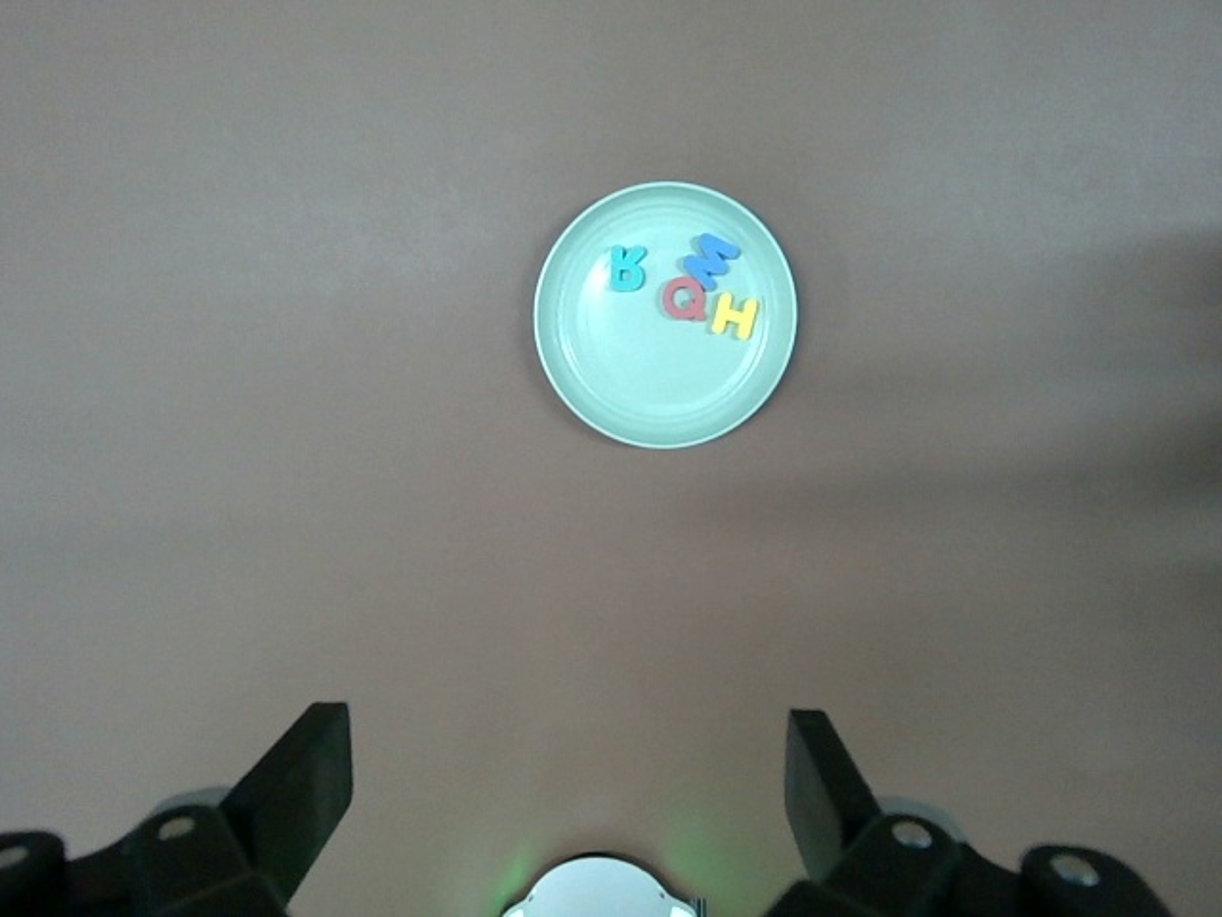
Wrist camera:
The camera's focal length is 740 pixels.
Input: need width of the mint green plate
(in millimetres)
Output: 199 mm
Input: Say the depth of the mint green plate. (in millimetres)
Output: 594 mm
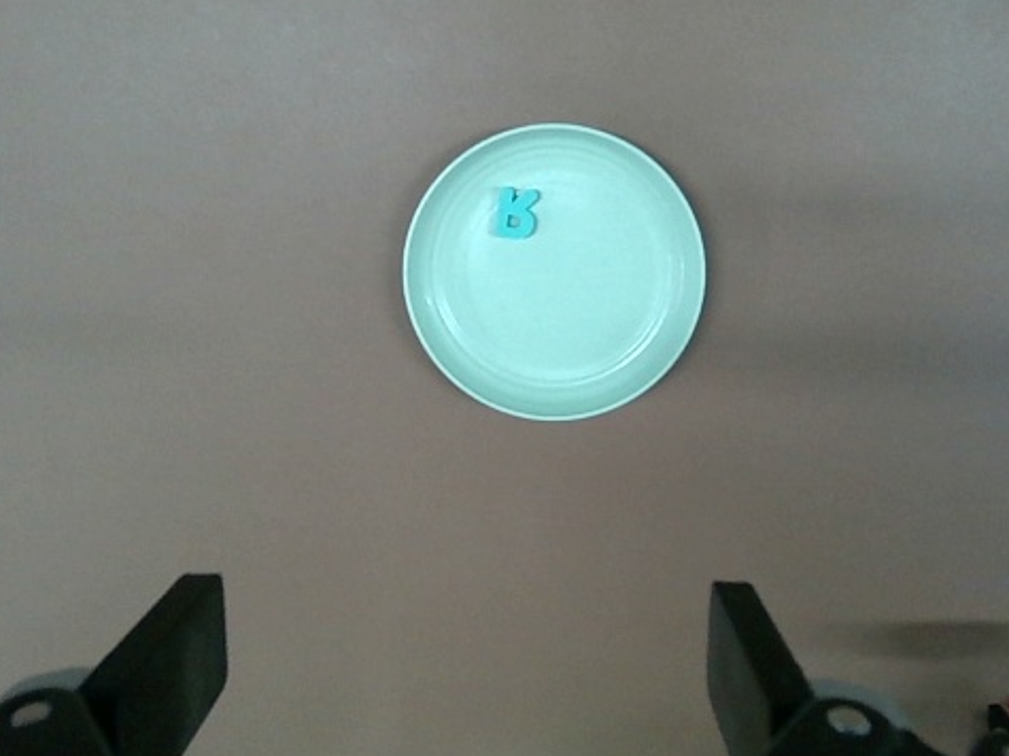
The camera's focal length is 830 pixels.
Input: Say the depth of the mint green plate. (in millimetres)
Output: 567 mm
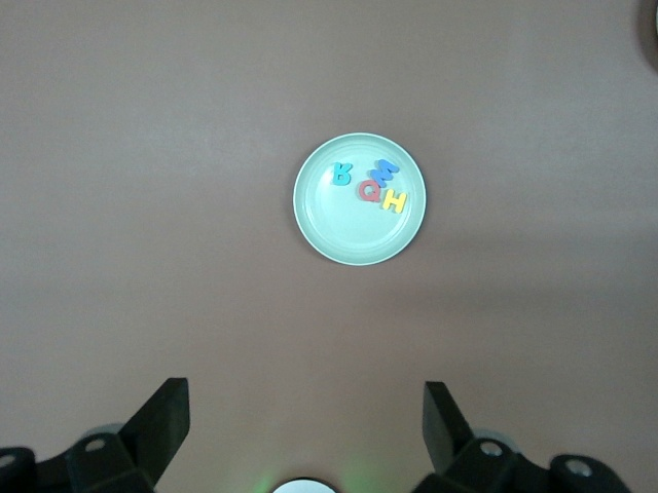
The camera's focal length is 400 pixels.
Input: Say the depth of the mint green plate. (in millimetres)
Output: 631 mm
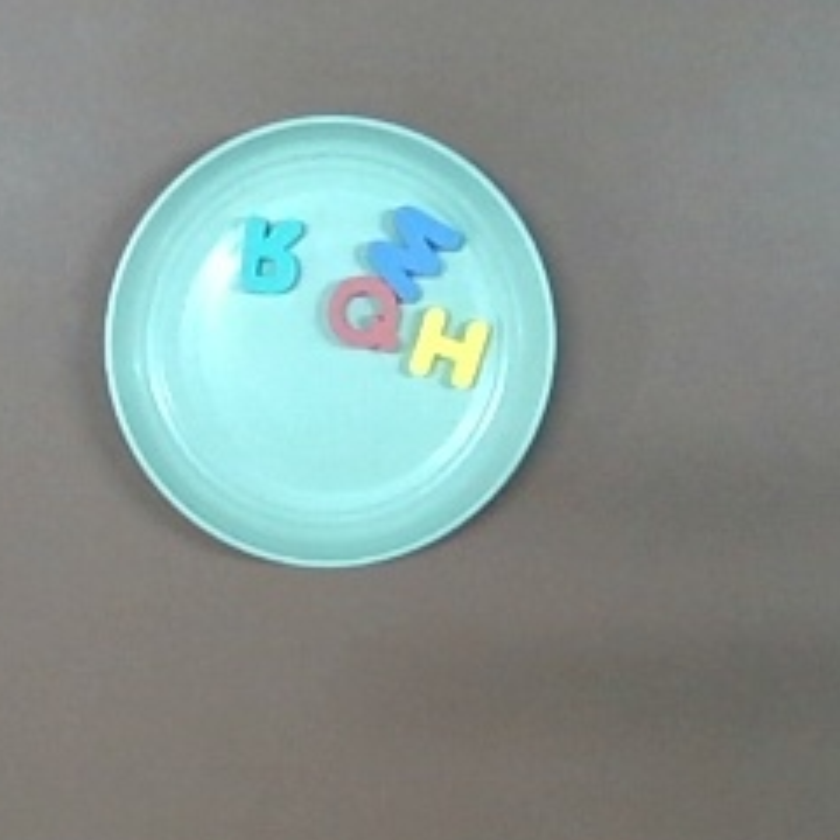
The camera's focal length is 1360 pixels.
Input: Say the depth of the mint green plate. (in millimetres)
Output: 631 mm
